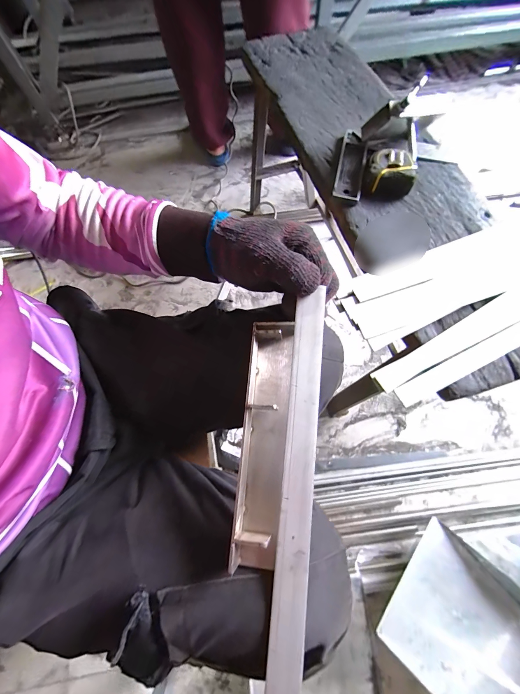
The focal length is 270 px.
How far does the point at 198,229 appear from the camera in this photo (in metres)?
0.27

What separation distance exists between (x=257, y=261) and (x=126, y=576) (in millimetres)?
280

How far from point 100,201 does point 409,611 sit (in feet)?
2.68

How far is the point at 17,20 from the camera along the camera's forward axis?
1.22 meters

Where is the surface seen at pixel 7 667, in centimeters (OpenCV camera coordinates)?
(-51.6, 65.4, 54.3)

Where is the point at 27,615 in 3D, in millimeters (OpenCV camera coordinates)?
(-192, 221, 220)

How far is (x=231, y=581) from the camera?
0.21 metres

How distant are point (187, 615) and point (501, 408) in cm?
84.8

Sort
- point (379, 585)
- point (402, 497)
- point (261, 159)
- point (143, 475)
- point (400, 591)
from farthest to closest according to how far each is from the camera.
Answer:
point (261, 159)
point (402, 497)
point (379, 585)
point (400, 591)
point (143, 475)

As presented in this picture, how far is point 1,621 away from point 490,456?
90.0 cm

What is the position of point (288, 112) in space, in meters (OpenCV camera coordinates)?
(0.060, -0.489, 0.554)

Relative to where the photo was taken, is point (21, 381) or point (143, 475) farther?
point (143, 475)

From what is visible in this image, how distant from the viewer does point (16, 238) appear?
0.910 feet

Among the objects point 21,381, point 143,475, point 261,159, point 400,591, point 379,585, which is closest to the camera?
point 21,381

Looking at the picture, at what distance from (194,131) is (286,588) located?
130.6 cm

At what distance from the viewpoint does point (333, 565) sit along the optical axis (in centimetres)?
21.8

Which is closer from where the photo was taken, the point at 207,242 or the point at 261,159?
the point at 207,242

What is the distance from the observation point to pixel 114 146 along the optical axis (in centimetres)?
114.0

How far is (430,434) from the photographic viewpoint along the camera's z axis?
68.6cm

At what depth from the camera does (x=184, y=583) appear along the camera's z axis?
209 mm

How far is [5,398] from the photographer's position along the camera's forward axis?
0.700 ft

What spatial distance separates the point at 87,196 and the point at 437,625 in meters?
0.88

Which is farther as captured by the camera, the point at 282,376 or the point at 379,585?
the point at 379,585
